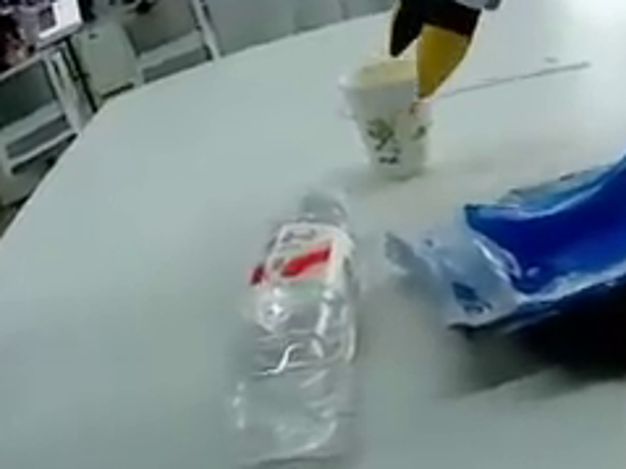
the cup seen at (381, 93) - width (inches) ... 2.2
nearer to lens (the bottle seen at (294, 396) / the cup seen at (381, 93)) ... bottle
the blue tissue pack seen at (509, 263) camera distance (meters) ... 0.250
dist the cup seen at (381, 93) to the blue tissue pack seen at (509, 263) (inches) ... 7.7
